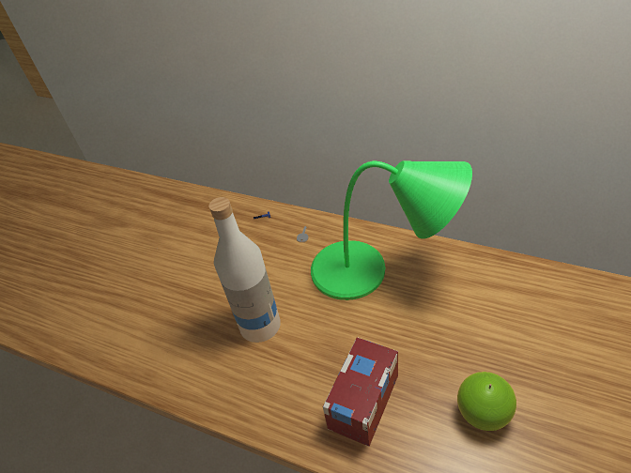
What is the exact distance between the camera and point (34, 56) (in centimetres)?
170.6

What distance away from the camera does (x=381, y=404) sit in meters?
0.78

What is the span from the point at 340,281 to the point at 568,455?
458 millimetres

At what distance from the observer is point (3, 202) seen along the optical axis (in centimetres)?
130.1

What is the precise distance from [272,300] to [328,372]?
15.2cm

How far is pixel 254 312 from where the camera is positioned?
85.9 cm

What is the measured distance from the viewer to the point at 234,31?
1.31 m

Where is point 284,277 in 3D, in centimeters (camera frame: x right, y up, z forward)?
(-6.0, -8.1, 102.1)

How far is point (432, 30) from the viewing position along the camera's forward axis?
110.5 cm

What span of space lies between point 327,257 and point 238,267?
10.77 inches

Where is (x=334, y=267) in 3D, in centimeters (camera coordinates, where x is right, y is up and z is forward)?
(3.7, -6.1, 99.9)

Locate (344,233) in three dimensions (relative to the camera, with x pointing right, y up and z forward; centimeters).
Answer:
(5.2, 0.6, 92.8)

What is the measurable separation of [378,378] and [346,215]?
28.3 centimetres

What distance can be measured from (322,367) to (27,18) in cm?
145.3

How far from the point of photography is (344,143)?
4.683ft

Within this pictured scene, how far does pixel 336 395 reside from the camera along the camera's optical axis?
2.464 feet

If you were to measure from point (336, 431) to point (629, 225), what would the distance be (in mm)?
922

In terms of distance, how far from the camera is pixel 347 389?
0.76 m
